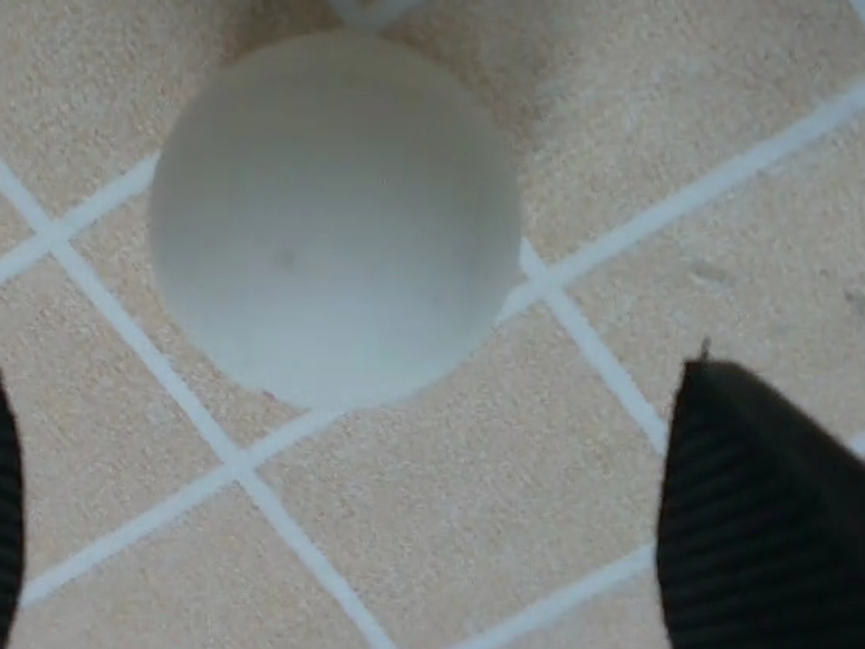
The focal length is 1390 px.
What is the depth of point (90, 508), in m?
0.186
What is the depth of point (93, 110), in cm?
16.8
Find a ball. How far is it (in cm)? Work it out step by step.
Position in the image: (335, 222)
Edge pixels: (203, 90), (468, 355)
Size in the image = sqrt((468 - 203)^2 + (355 - 90)^2) = 375 px
Actual size ≈ 3.7 cm
Depth = focal length * actual size / size in the image = 1390 * 3.7 / 375 = 13.7 cm
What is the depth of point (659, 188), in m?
0.165
